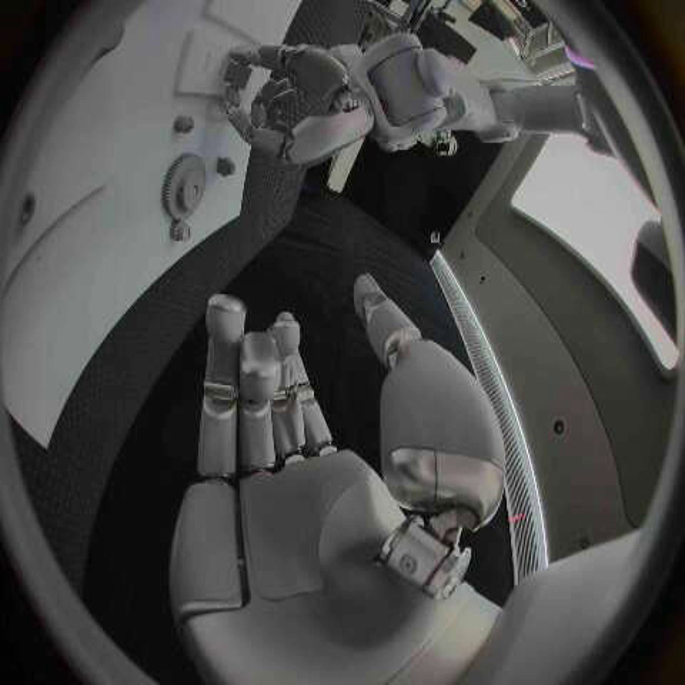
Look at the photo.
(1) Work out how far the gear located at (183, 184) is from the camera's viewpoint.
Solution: 13.4 cm
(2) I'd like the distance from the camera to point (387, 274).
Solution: 148.7 cm
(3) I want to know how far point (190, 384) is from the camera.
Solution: 53.9 cm
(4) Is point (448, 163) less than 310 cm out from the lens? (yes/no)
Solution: Yes
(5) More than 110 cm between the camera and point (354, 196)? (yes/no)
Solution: Yes
